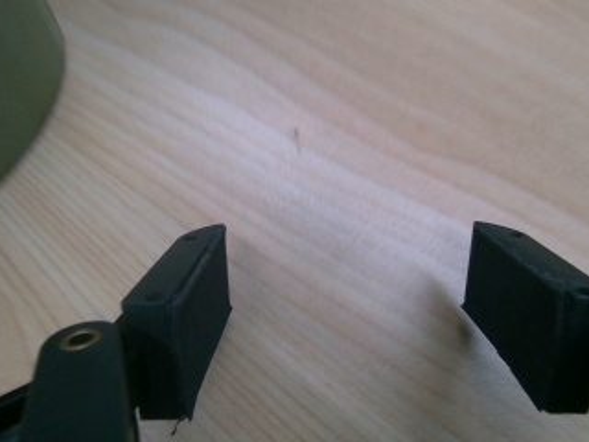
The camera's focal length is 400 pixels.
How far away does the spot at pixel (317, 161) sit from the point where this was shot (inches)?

5.1 inches

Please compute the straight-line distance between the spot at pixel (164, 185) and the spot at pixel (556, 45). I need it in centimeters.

15.8 centimeters

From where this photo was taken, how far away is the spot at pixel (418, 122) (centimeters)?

13.6 centimeters

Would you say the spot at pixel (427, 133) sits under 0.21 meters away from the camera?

yes

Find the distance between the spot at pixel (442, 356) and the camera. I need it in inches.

4.0 inches

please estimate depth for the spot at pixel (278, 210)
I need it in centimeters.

12.2 centimeters

